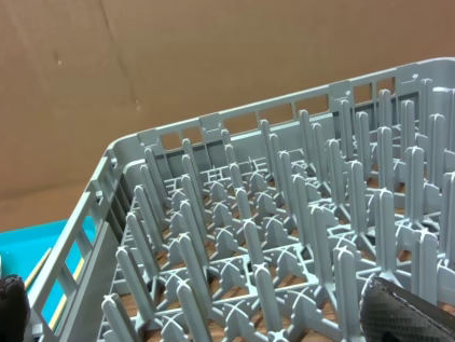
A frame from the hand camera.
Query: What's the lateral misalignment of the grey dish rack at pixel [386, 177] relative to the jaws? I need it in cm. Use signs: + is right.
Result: +21.1
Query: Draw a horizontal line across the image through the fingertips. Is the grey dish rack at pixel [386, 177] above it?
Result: yes
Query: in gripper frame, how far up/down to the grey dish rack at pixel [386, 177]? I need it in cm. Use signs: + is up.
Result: -9.9
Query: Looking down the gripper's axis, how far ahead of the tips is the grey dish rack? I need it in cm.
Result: 27.4
